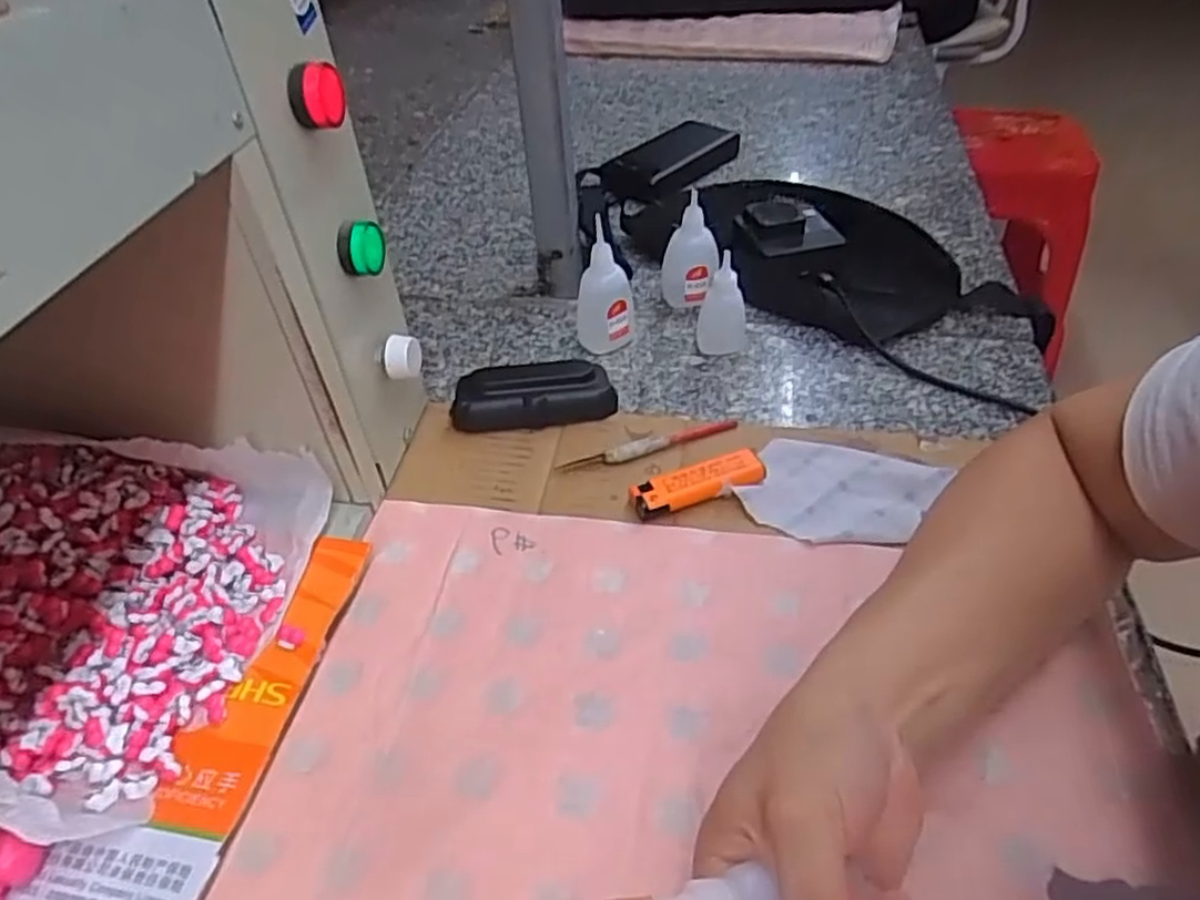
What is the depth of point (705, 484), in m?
0.46
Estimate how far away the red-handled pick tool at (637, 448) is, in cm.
49.5
